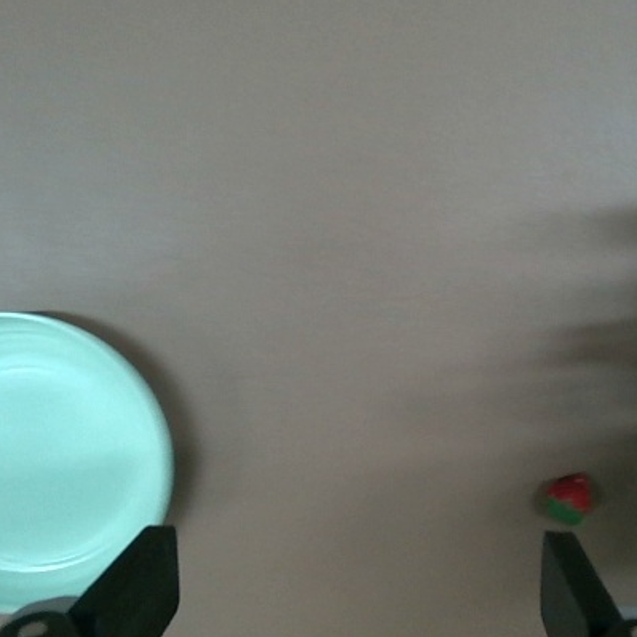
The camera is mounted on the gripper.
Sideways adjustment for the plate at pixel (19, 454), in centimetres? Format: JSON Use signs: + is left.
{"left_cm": 24.6}
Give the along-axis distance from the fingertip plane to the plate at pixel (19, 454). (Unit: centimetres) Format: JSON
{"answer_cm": 24.6}
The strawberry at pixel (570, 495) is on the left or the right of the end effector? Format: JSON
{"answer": "right"}
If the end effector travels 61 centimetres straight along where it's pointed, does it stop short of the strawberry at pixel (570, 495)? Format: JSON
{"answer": false}
